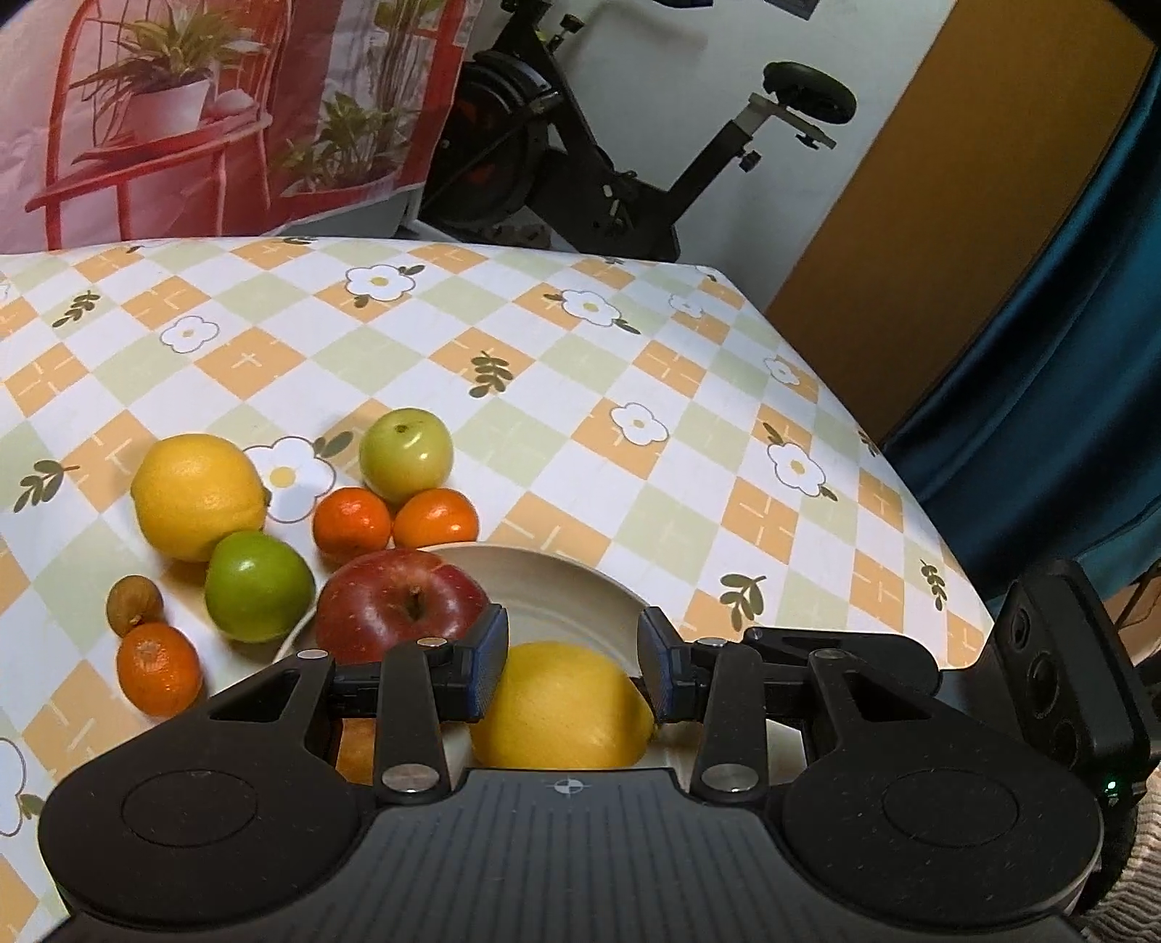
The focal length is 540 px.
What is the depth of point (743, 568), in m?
0.325
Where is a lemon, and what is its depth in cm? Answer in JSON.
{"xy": [195, 489], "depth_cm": 18.6}
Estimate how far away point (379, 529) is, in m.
0.232
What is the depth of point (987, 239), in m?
0.578
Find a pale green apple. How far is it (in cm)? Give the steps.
Location: (405, 453)
Edges: (362, 474), (448, 432)
Apparent span = sqrt((448 - 362)^2 + (474 - 432)^2) = 96 px
Actual span: about 4.8 cm
Depth = focal length * actual span / apparent span = 540 * 4.8 / 96 = 27.0 cm
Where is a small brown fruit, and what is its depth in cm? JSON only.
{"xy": [135, 600], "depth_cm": 16.9}
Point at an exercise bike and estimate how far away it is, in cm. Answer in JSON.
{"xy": [493, 165], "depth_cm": 118.8}
